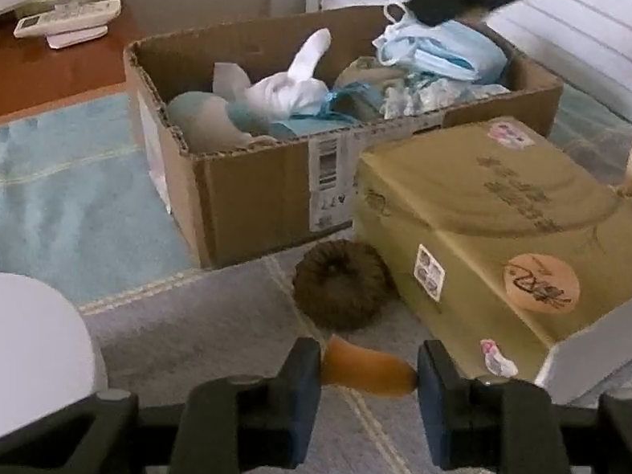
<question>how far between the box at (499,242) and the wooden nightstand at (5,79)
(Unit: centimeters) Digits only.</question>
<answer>57.8</answer>
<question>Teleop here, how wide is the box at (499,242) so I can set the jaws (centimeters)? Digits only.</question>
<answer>10.4</answer>
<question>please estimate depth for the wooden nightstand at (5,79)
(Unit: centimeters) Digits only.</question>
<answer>55.5</answer>
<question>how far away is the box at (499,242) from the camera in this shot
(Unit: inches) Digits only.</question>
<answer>9.0</answer>
